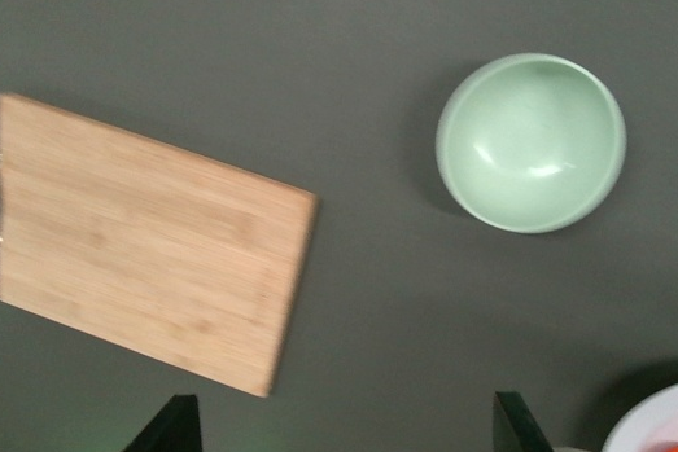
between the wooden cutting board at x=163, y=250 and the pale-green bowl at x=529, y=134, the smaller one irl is the pale-green bowl.
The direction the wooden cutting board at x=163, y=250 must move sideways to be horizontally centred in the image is right.
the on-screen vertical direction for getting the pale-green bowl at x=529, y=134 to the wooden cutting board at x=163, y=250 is down
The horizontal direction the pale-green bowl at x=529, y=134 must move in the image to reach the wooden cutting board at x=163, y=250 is left.
